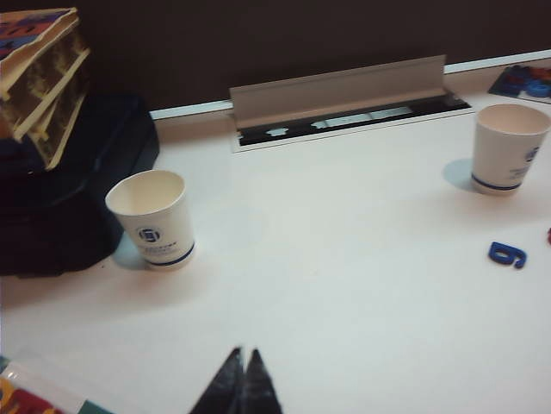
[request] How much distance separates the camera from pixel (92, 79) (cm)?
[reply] The camera is 61.6 centimeters from pixel (92, 79).
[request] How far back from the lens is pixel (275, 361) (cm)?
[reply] 31.5 centimeters from the camera.
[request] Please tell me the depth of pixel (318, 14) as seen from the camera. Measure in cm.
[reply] 61.2 centimeters.
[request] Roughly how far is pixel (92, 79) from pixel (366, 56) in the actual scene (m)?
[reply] About 0.448 meters apart.
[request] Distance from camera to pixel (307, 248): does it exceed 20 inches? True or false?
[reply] false
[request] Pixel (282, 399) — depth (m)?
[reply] Its depth is about 0.291 meters.
